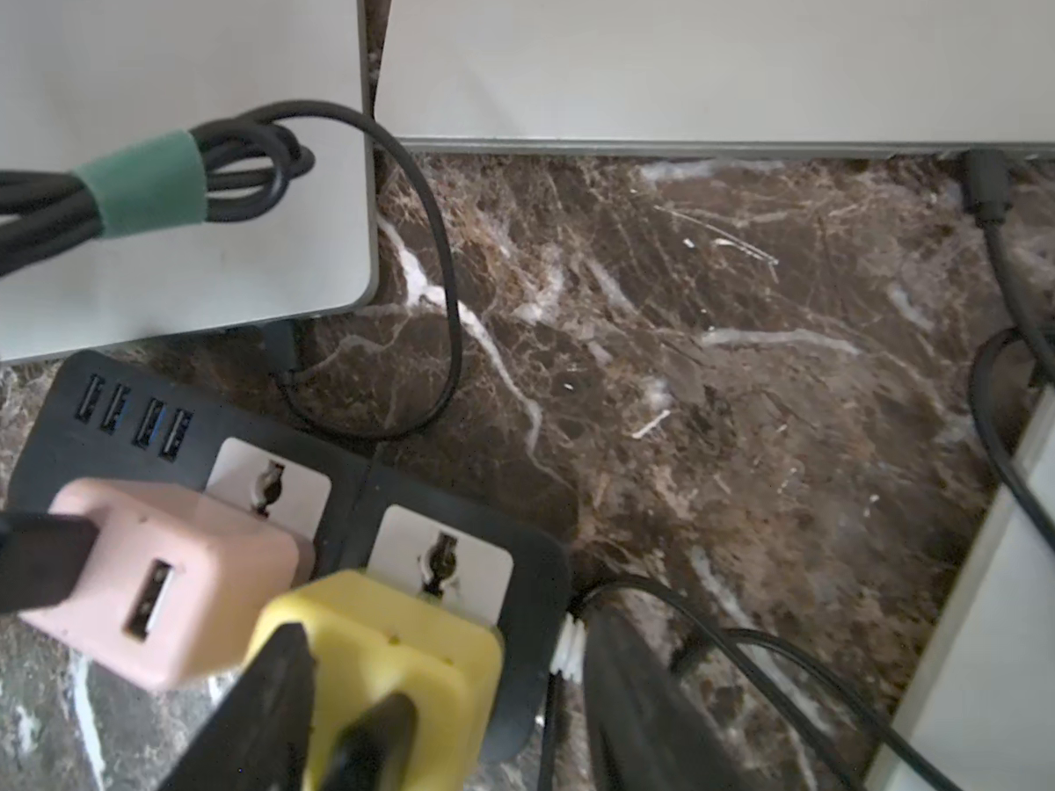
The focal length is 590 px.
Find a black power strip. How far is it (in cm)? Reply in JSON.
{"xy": [119, 424], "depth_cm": 16.8}
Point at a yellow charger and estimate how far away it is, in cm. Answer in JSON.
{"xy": [389, 641], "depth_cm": 10.2}
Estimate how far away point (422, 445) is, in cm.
18.1
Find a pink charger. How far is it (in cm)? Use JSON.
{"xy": [189, 564], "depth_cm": 10.7}
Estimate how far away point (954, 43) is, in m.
0.17
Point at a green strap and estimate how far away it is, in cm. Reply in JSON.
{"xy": [142, 183], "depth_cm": 10.2}
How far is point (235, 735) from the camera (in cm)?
6.9
